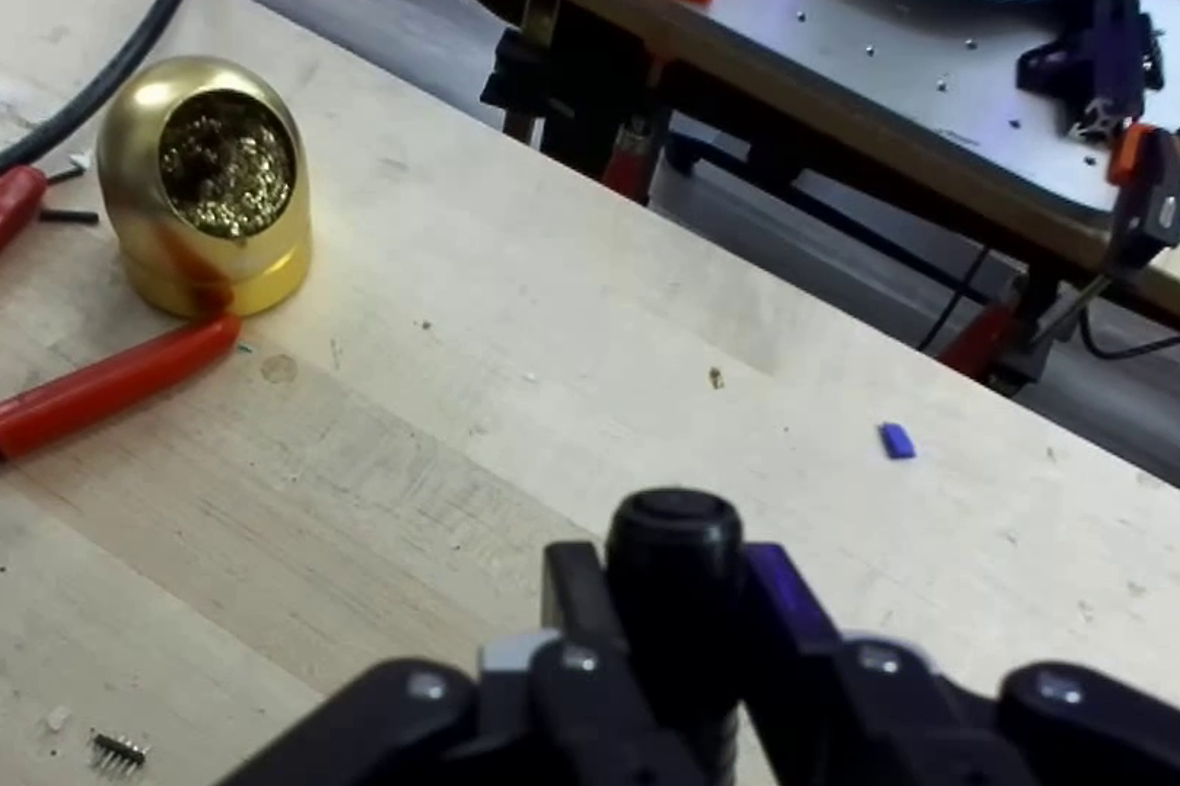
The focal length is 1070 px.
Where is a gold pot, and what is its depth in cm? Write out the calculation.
Position in the image: (200, 158)
Opposite edges: (196, 58), (210, 314)
Size in pixels = sqrt((210 - 196)^2 + (314 - 58)^2) = 256 px
Actual size: about 8.0 cm
Depth = focal length * actual size / size in pixels = 1070 * 8.0 / 256 = 33.4 cm
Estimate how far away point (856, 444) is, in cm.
37.1
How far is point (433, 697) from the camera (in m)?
0.118
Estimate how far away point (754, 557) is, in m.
0.163
